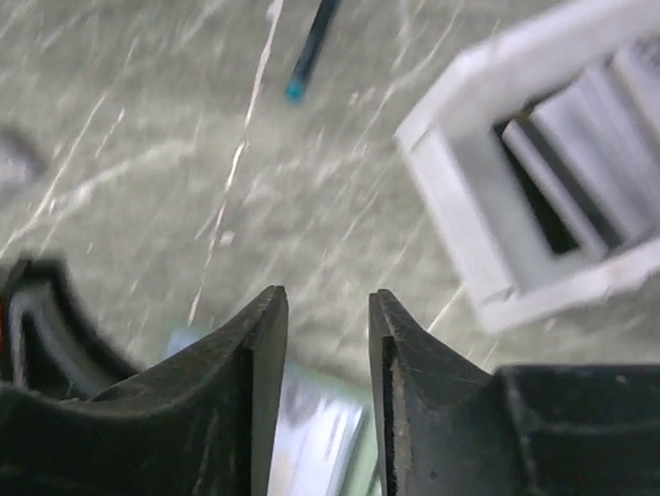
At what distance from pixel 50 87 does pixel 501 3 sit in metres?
0.334

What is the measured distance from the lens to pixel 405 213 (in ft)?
1.006

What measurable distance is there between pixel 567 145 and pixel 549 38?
6.6 centimetres

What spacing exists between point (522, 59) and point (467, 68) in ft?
0.094

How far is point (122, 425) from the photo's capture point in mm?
45

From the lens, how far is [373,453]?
10.76 inches

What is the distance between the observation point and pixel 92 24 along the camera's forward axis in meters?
0.394

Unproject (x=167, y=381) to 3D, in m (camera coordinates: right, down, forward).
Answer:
(-0.026, 0.021, 0.083)

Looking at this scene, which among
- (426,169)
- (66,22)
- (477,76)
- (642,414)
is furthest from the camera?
(66,22)

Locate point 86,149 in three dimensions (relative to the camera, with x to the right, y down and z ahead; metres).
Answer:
(-0.177, -0.072, 0.378)

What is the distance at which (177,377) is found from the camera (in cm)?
8.6

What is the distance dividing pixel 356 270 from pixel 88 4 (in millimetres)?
301

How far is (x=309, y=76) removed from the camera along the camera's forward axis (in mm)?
337

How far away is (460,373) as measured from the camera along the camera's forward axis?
82 mm

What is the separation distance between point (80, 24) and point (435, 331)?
353 mm

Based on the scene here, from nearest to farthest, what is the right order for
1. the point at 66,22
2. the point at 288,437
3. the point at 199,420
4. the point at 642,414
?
1. the point at 642,414
2. the point at 199,420
3. the point at 288,437
4. the point at 66,22

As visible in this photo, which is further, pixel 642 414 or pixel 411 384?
pixel 411 384

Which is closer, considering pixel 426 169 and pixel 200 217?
pixel 426 169

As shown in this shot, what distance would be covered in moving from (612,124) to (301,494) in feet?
0.843

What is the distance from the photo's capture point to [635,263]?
0.199 meters

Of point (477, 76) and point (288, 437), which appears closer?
point (477, 76)

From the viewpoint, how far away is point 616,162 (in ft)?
0.862

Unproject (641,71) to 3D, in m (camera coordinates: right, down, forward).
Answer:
(0.164, -0.093, 0.260)
